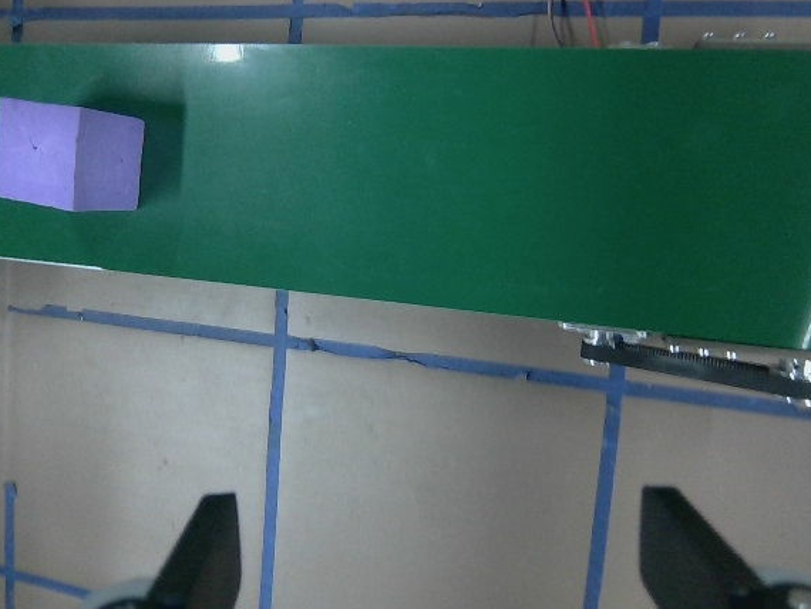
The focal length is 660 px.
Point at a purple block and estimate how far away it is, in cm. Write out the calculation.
Position in the image: (61, 157)
Opposite edges: (61, 208), (74, 107)
Size in the image = √((74 - 61)² + (208 - 107)²) = 102 px
Physical size ≈ 5.9 cm
Depth = focal length × physical size / size in the image = 660 × 5.9 / 102 = 38.2 cm
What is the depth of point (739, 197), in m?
0.34
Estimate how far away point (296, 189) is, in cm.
40.3
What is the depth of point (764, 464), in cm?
41.6
